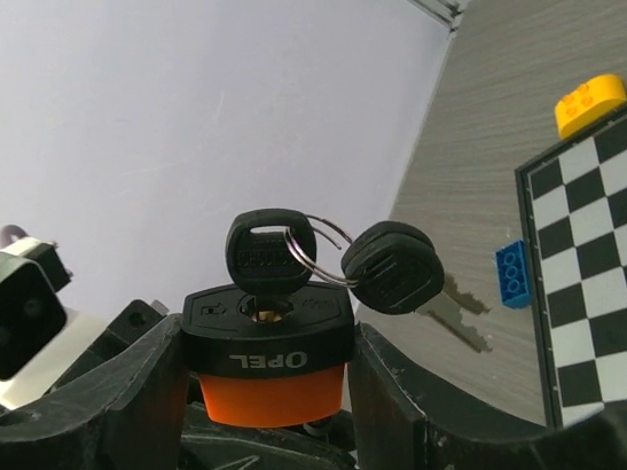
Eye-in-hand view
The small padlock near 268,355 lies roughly 1.8 cm from the fingertips.
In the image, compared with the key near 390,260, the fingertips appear lower.
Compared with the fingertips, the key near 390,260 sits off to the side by 3.1 cm to the right.
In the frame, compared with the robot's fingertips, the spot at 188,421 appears lower.
